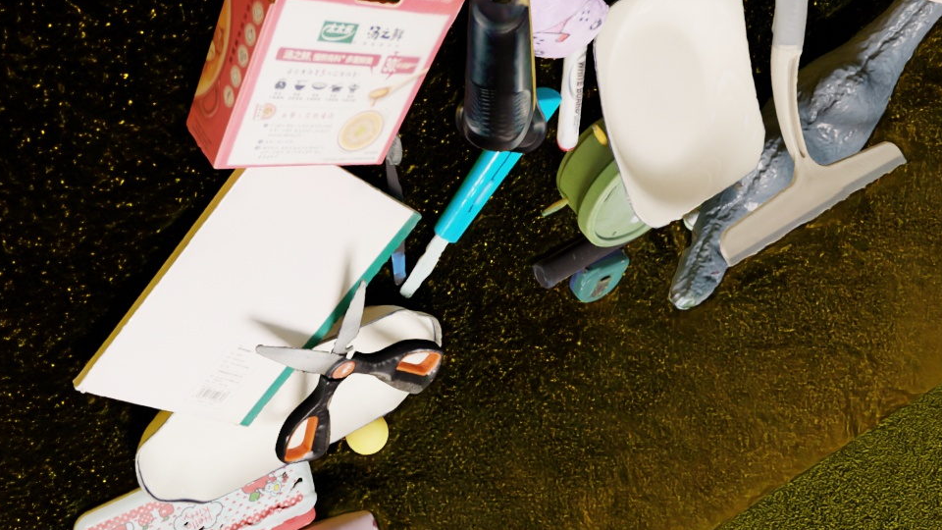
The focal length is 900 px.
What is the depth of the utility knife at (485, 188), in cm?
68.1
